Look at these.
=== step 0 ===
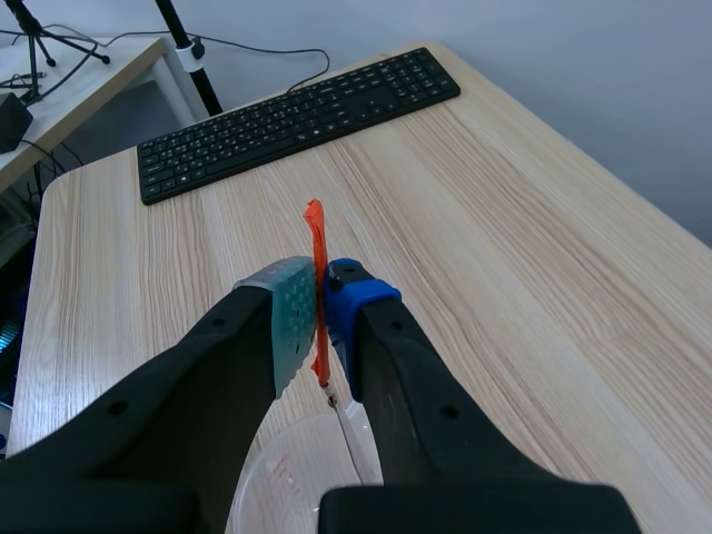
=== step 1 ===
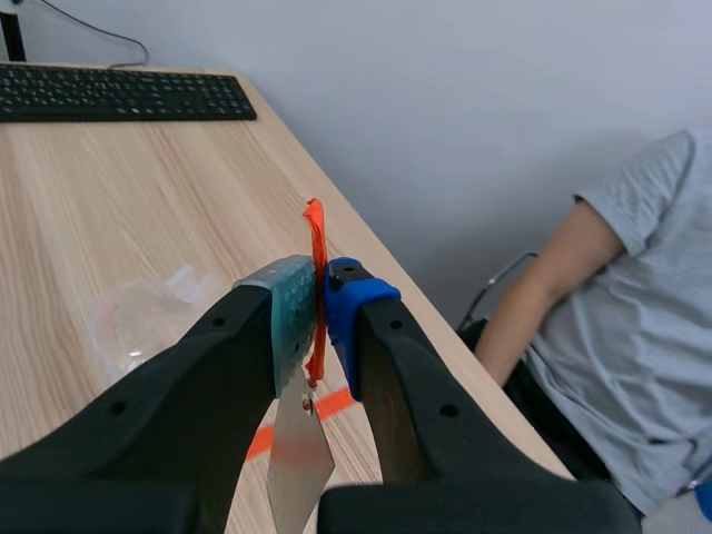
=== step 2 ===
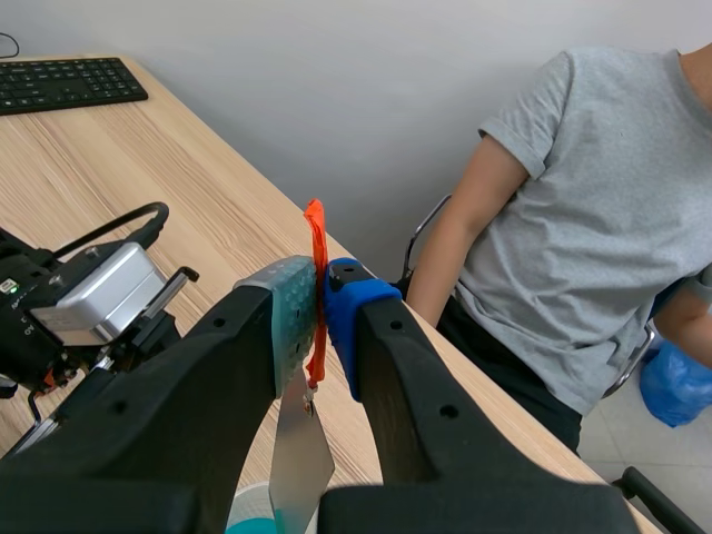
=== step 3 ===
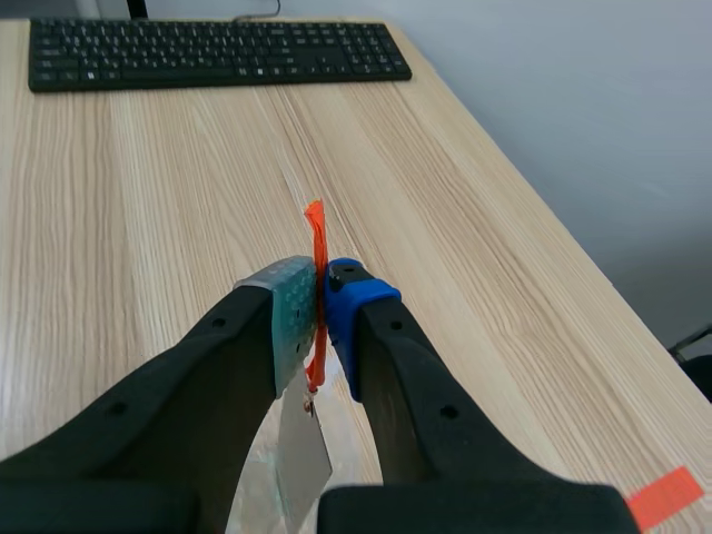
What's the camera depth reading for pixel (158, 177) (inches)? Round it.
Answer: 15 in
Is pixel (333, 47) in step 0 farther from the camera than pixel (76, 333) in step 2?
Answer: Yes
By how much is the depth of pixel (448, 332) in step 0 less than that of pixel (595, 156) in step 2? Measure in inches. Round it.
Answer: 13 in
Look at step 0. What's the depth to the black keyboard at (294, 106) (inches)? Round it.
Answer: 23 in
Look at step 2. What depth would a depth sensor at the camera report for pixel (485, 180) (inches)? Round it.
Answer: 30 in
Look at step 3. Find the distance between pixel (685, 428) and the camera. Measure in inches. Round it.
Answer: 13 in
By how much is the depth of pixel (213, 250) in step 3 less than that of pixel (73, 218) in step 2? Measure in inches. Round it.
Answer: 6 in
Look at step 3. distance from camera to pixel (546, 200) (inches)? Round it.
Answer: 30 in
